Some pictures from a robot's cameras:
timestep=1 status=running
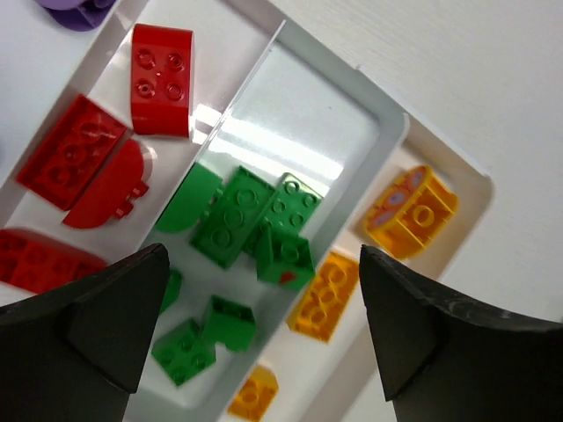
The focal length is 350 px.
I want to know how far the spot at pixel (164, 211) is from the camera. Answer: 20.7 cm
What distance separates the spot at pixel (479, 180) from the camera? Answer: 24.1 cm
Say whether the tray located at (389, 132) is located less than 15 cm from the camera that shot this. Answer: Nope
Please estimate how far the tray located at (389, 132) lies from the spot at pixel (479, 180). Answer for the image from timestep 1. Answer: 7.2 cm
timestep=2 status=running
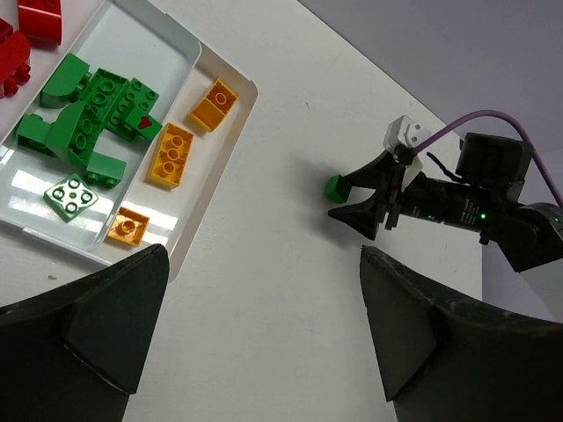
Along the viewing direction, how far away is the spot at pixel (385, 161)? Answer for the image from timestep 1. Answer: 22.5 cm
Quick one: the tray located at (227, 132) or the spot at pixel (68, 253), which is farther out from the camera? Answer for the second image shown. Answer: The tray located at (227, 132)
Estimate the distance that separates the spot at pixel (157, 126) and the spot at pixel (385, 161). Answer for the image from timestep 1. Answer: 14.4 cm
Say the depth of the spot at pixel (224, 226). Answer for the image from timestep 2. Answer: 42.5 cm
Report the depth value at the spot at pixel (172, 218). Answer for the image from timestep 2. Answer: 38.5 cm
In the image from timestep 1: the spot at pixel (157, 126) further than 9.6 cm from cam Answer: Yep
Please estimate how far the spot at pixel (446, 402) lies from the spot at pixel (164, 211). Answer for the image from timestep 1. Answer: 17.4 cm
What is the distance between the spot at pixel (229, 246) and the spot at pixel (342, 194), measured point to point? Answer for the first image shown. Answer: 9.2 cm
